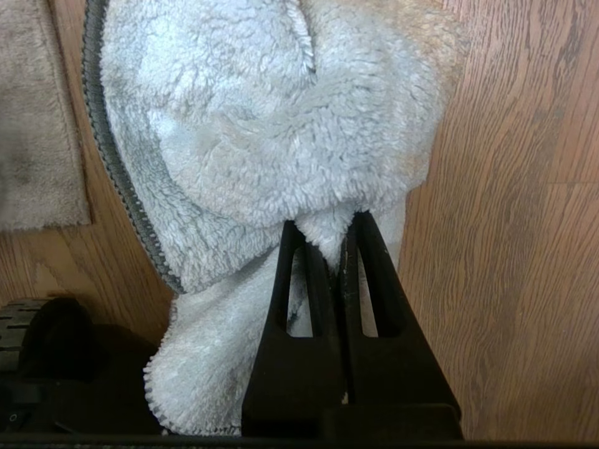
- the floor located at (549, 219) depth value: 18.0 in
- the spot at (515, 75) depth value: 15.4 in
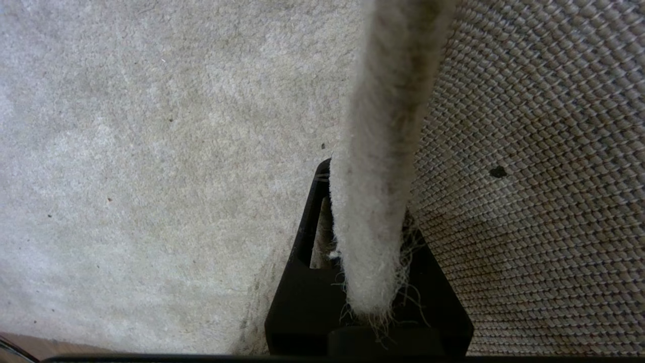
- the spot at (548, 298) depth value: 5.1 in
- the spot at (520, 266) depth value: 5.2 in
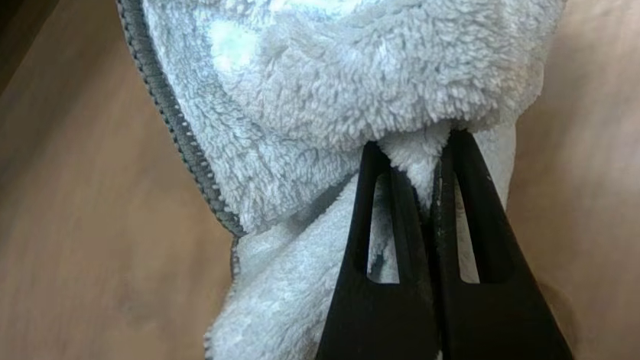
- the spot at (638, 162) depth value: 7.2 in
- the spot at (561, 136) depth value: 7.5 in
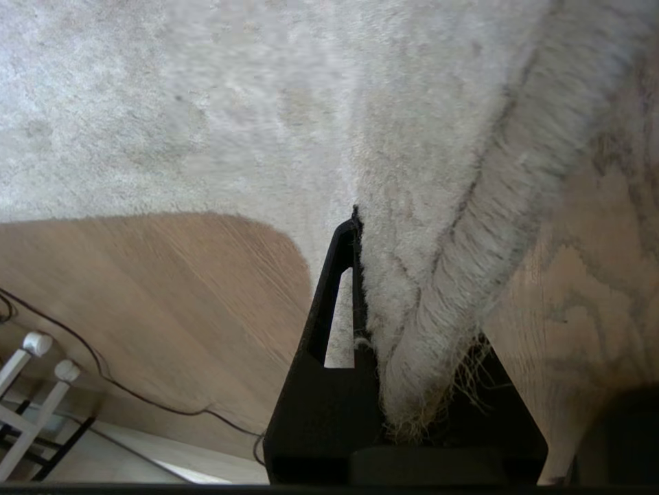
- the spot at (599, 160) depth value: 10.3 in
- the spot at (297, 29) depth value: 10.5 in
